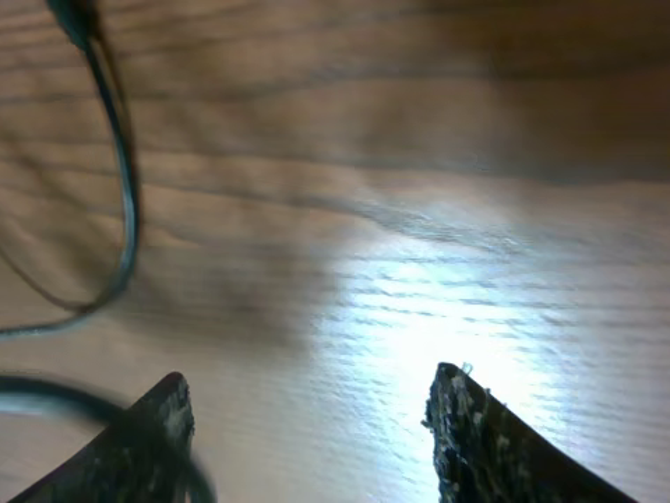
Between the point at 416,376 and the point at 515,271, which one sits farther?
the point at 416,376

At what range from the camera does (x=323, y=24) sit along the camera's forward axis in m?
0.12

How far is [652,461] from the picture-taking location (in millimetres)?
136

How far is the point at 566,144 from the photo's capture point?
4.52 inches

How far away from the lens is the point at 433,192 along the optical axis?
13.1 cm

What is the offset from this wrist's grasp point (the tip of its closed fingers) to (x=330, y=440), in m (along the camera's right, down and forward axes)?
(0.004, 0.041, 0.086)

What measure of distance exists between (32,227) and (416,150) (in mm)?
183

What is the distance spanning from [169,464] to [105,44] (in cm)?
14.3

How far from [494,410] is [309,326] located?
9.6 cm

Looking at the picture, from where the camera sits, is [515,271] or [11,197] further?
[11,197]

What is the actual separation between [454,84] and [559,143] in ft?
0.10

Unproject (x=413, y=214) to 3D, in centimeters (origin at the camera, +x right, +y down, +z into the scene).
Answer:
(2.3, -1.1, 13.5)

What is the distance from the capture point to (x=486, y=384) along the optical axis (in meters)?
0.15

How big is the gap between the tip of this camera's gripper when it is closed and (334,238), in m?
0.07

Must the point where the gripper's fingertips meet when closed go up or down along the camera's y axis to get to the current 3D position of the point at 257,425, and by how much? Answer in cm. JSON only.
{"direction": "down", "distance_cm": 4.1}

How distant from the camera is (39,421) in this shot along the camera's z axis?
26.9cm

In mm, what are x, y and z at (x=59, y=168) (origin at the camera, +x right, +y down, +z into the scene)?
(-117, -35, 183)

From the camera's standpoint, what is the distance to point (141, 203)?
0.569 ft

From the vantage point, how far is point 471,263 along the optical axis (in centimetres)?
13.4

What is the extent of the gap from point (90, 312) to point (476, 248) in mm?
179

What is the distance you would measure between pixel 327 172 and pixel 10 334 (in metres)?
0.22

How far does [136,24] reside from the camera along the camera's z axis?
0.479ft

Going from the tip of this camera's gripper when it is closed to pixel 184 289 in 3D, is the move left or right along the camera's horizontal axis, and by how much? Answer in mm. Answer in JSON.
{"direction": "left", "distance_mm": 55}

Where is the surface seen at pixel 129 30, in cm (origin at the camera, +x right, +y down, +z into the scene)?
(-7.0, -7.5, 14.8)

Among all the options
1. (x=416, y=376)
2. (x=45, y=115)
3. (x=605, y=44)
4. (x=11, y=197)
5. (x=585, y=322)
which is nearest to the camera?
(x=605, y=44)

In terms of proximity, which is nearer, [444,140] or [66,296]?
[444,140]

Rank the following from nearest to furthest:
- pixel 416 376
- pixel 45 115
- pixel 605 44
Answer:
pixel 605 44, pixel 416 376, pixel 45 115
